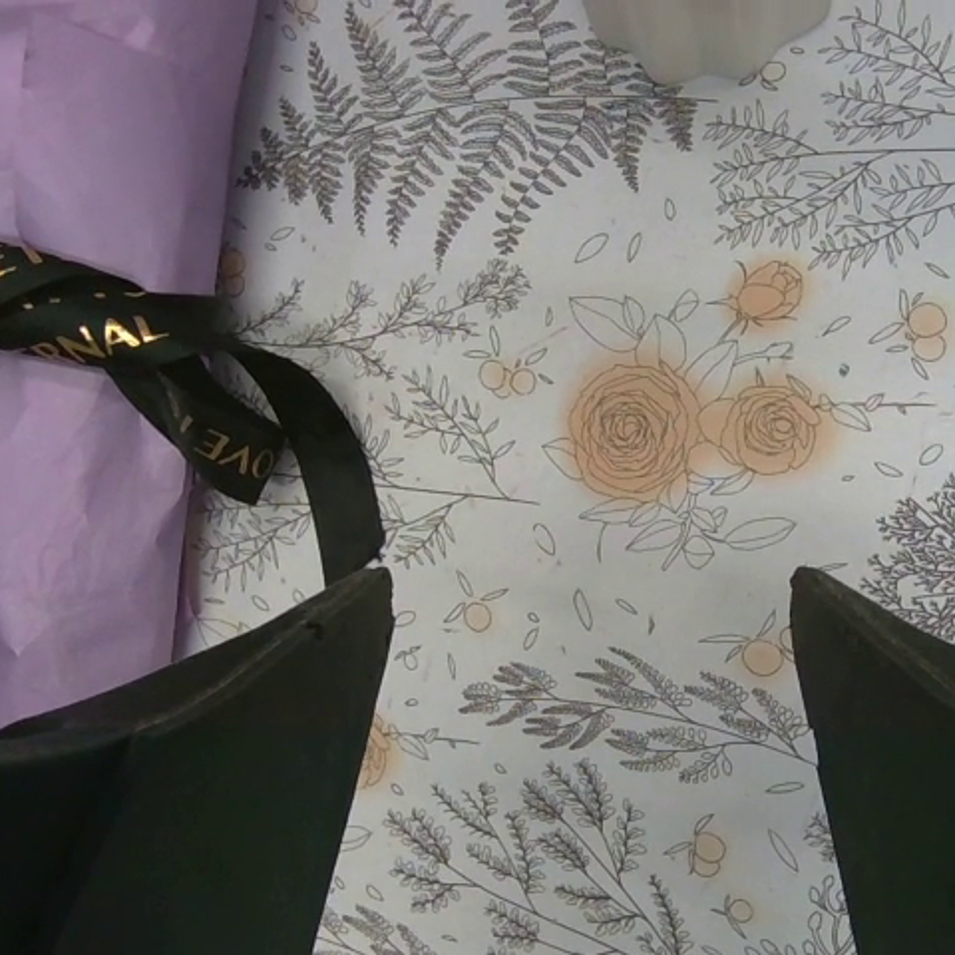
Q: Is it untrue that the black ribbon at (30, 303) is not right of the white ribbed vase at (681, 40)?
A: no
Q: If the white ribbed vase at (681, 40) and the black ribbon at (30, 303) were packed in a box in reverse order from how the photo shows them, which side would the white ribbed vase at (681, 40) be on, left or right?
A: left
